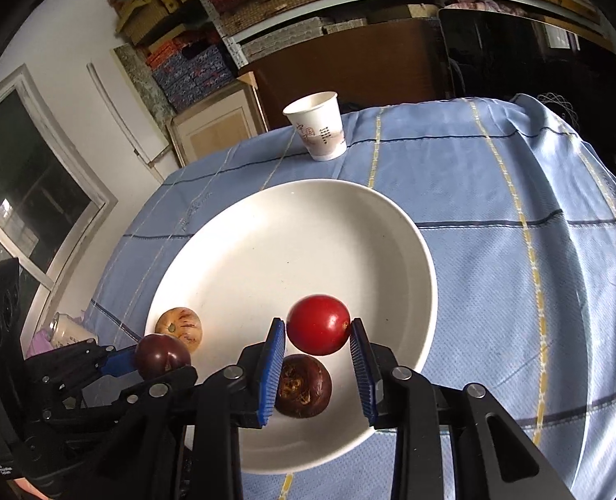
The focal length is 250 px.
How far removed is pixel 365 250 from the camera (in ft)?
0.655

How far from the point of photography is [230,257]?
25.8cm

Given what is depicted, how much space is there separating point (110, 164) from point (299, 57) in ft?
3.595

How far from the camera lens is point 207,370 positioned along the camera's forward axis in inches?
7.23

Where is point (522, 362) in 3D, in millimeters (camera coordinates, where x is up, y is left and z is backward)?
(-70, -138, -106)

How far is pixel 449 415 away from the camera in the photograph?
5.8 centimetres

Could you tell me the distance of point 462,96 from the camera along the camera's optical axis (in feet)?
2.356

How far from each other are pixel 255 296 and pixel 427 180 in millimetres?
207

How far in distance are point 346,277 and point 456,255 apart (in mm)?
91

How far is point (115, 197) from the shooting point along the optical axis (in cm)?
105.6

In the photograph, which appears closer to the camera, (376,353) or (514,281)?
(376,353)

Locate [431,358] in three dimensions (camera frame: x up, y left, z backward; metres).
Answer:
(-0.069, -0.079, -0.137)

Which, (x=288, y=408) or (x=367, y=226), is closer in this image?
(x=288, y=408)

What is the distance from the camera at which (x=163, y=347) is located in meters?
0.132

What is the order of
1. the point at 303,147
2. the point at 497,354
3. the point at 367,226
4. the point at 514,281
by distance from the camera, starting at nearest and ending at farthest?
the point at 497,354, the point at 514,281, the point at 367,226, the point at 303,147

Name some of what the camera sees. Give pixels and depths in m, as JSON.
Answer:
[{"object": "glossy red fruit", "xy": [318, 330], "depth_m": 0.111}, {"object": "wrinkled brown fruit", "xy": [303, 388], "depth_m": 0.128}]

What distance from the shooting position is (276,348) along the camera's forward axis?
9.4cm

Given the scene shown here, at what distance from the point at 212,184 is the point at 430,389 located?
45.2 cm
